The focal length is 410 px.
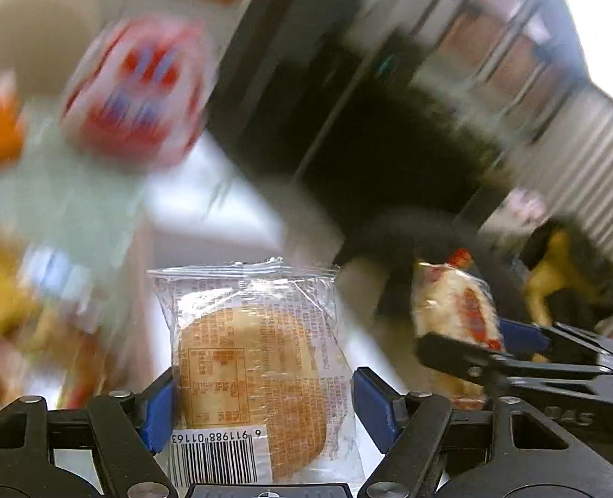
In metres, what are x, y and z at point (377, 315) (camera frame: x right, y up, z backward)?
(0.141, -0.129, -0.785)

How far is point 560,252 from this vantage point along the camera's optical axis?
1.86 meters

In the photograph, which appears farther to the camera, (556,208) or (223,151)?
(556,208)

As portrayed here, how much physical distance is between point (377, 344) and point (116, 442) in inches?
30.27

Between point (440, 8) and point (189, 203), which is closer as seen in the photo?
point (189, 203)

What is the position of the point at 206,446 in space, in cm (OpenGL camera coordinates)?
(-3.1, -6.2, -11.4)

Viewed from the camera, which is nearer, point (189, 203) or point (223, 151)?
point (189, 203)

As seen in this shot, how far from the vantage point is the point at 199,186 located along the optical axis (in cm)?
60.8

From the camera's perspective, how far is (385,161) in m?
2.23

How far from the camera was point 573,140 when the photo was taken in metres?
3.69

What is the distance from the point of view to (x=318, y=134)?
2545mm

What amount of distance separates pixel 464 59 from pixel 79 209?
9.663 ft

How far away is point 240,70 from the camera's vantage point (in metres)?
3.13

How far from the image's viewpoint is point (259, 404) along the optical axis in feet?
0.41

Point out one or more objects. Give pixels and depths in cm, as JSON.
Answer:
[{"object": "barcode cracker", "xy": [255, 385], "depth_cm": 12.7}]

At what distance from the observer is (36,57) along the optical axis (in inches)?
34.61

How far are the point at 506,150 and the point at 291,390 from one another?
2.16 metres

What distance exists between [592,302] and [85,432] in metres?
2.44
